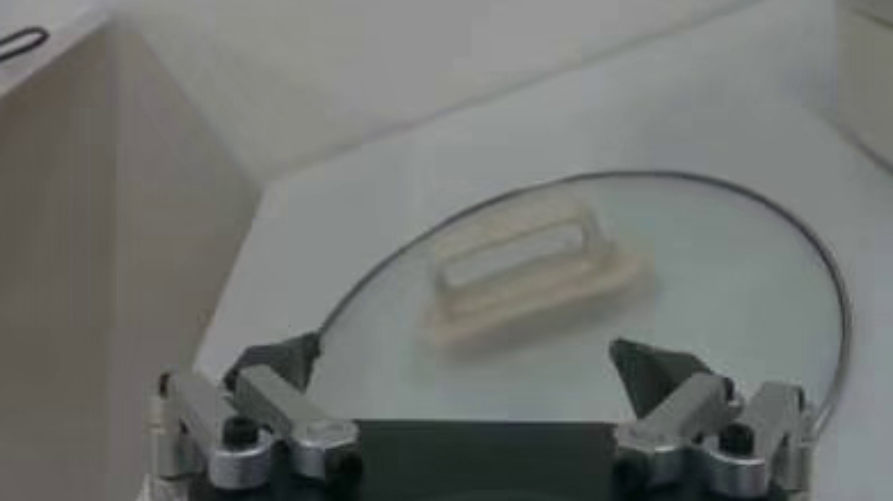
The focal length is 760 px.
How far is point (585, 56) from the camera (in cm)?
65.8
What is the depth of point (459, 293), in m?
0.370
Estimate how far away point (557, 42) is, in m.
0.654
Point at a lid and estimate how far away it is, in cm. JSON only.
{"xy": [589, 289], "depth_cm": 35.2}
